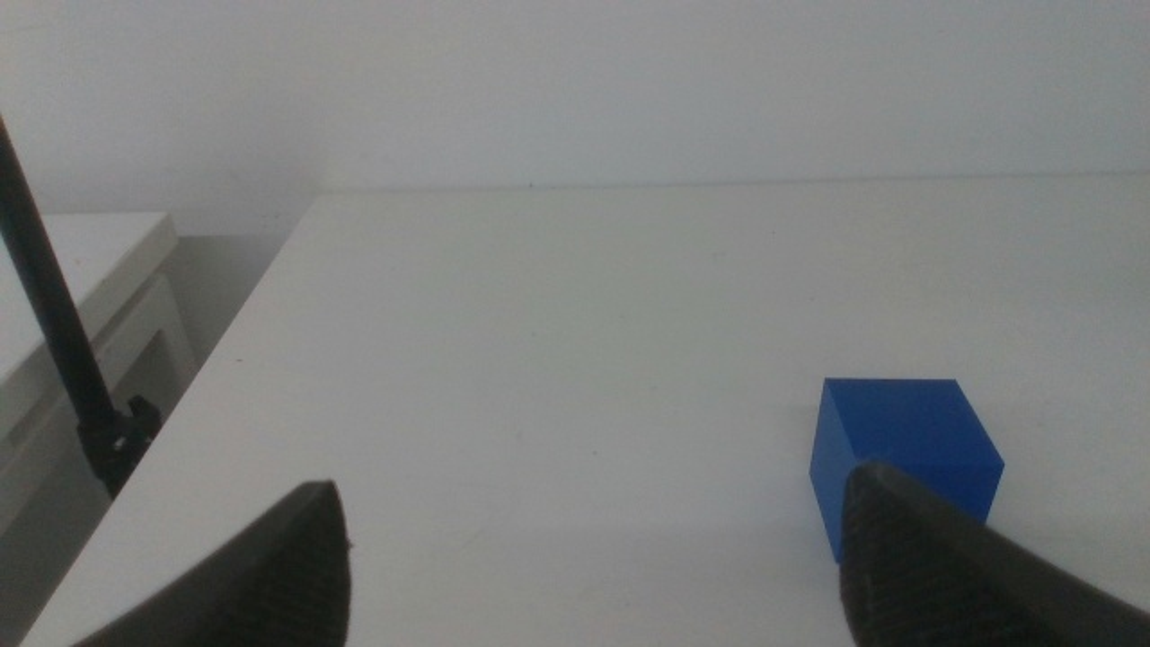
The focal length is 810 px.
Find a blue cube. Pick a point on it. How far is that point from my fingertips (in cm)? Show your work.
Where the fingertips would meet: at (601, 535), depth ≈ 11.9 cm
Blue cube: at (904, 423), depth ≈ 29.8 cm
Forward = object depth − fingertip depth = 29.8 − 11.9 = 17.9 cm
Right of the fingertips ≈ 11.7 cm
Down from the fingertips ≈ 0.5 cm
Straight-line distance = √(forward² + right² + down²) = √(17.9² + 11.7² + 0.5²) = 21.4 cm
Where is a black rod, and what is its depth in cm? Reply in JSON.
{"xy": [26, 236], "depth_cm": 40.3}
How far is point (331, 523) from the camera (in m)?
0.11
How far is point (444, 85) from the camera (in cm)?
58.9
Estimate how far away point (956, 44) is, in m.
0.57
